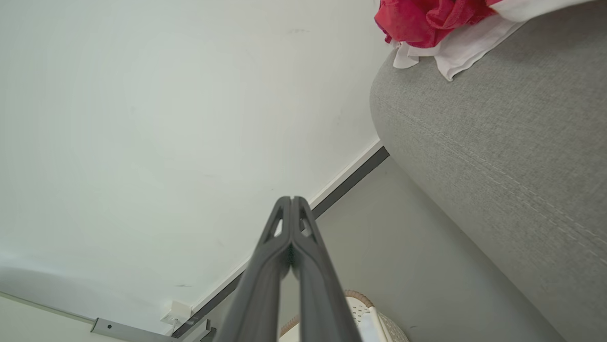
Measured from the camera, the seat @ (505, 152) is 0.19 m away.
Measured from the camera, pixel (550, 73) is 0.18 m away.
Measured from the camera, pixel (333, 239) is 0.74 m away.
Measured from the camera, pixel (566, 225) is 0.15 m away.
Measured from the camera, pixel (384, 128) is 0.38 m away.
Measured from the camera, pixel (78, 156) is 0.60 m away.
